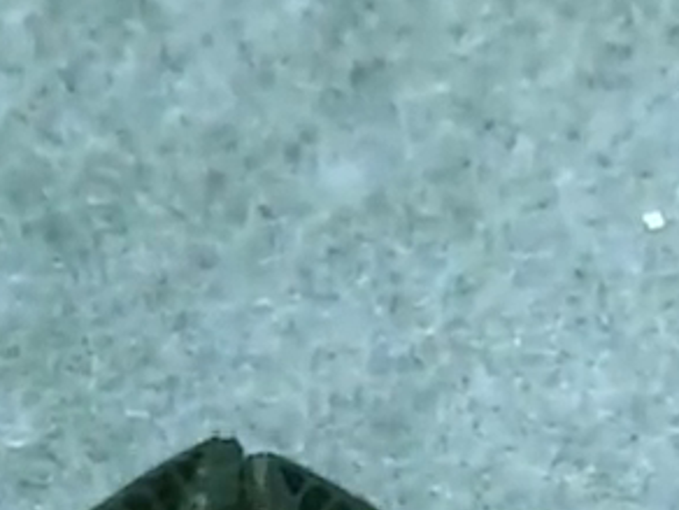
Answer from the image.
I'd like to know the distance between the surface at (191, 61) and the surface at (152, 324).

About 3.2 cm apart.

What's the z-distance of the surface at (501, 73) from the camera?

The surface at (501, 73) sits about 12.0 cm away.

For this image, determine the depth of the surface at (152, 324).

12.9 cm, roughly.

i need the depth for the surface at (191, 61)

Somewhere near 12.0 cm.

